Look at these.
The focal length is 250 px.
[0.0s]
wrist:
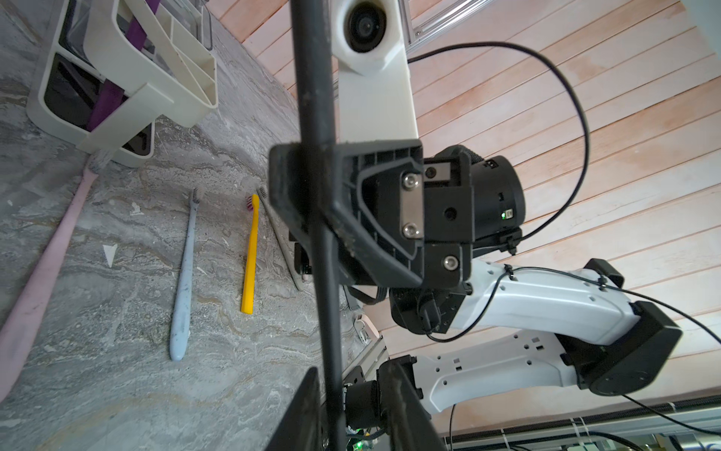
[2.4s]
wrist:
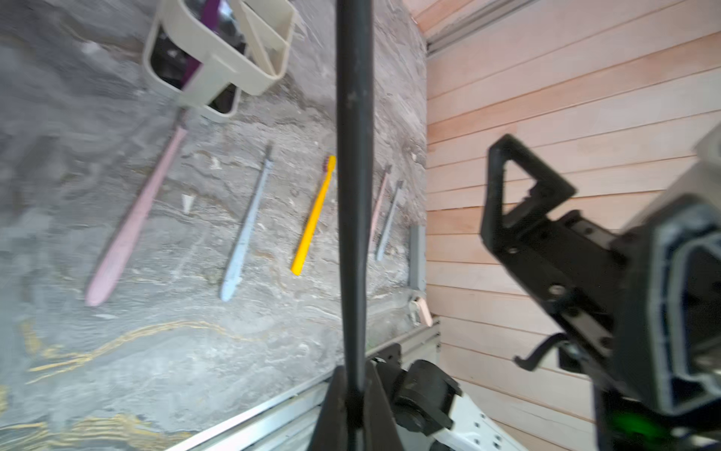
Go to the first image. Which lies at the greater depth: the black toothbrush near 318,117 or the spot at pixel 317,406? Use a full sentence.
Ranking the black toothbrush near 318,117 and the spot at pixel 317,406 by depth, the farther comes out as the spot at pixel 317,406.
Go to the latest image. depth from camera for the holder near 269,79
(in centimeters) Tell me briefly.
The scene depth at the holder near 269,79 is 20.4 centimetres.
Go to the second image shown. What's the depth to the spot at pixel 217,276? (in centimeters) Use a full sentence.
The spot at pixel 217,276 lies at roughly 27.5 centimetres from the camera.
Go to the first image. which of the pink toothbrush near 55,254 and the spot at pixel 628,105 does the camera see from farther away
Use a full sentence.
Given the pink toothbrush near 55,254 and the spot at pixel 628,105, the farther one from the lens is the spot at pixel 628,105.
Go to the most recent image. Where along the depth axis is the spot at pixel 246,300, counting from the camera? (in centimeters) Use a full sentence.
Along the camera's viewing axis, the spot at pixel 246,300 is 29.8 centimetres out.
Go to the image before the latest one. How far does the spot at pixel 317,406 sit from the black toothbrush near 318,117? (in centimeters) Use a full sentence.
The vector from the black toothbrush near 318,117 to the spot at pixel 317,406 has a length of 8.6 centimetres.
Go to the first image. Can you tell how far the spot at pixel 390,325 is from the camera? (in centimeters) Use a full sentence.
The spot at pixel 390,325 appears at a camera distance of 73.4 centimetres.
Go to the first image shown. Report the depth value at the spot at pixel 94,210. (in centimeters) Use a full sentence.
The picture puts the spot at pixel 94,210 at a depth of 21.5 centimetres.
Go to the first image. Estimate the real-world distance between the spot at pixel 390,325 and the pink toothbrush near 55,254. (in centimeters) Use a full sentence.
distance from the spot at pixel 390,325 to the pink toothbrush near 55,254 is roughly 68.3 centimetres
